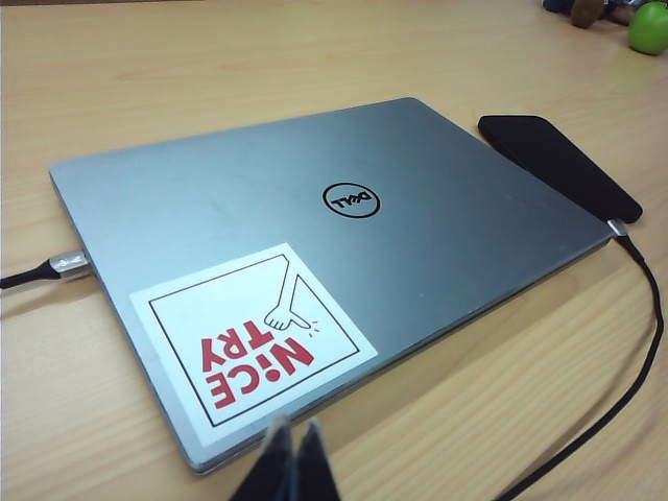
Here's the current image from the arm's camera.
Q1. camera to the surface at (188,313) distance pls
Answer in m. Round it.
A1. 0.23 m.

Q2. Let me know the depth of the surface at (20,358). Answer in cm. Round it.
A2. 23 cm.

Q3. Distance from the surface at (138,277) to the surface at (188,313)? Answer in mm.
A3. 37 mm.

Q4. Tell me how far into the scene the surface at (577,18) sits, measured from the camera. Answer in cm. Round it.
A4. 86 cm.

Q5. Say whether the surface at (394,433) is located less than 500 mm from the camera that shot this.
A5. Yes.

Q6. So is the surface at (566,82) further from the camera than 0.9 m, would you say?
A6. No.

